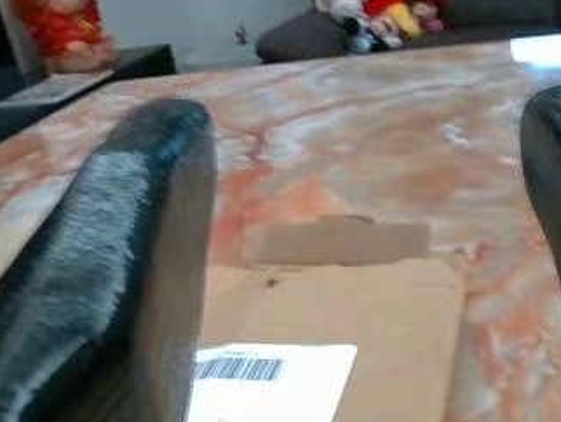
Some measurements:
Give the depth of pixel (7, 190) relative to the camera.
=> The camera is 683mm from pixel (7, 190).
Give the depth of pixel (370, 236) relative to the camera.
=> The camera is 427mm from pixel (370, 236).
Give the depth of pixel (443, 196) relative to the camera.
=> The camera is 499mm from pixel (443, 196).
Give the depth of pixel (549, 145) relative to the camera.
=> The camera is 84mm from pixel (549, 145).
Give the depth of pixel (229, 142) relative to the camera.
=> The camera is 696mm from pixel (229, 142).
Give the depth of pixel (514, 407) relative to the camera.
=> The camera is 302mm from pixel (514, 407).
